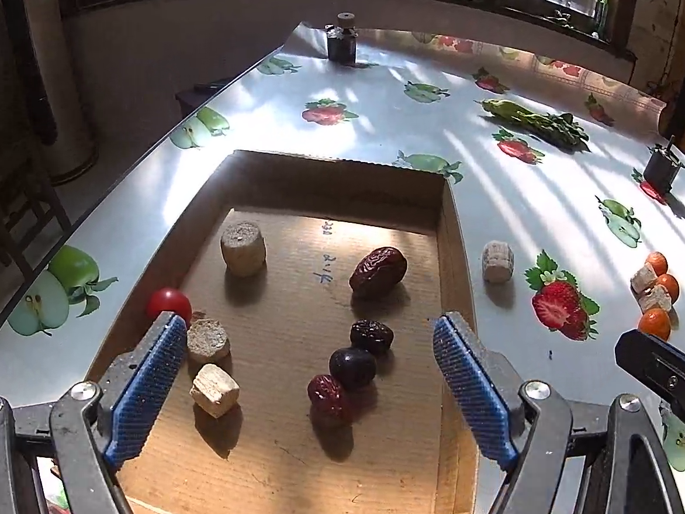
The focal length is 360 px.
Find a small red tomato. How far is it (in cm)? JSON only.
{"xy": [167, 299], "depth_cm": 21.4}
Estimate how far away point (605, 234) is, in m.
0.299
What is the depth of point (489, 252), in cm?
25.8
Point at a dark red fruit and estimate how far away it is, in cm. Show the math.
Pixel: (372, 335)
Edges: (350, 328), (391, 343)
Span in the image = √((391 - 350)² + (343 - 328)²) = 44 px
True span ≈ 2.7 cm
Depth = focal length × true span / span in the image = 360 × 2.7 / 44 = 22.1 cm
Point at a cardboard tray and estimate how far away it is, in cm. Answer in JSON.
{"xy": [375, 497], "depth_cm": 14.7}
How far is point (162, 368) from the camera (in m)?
0.090
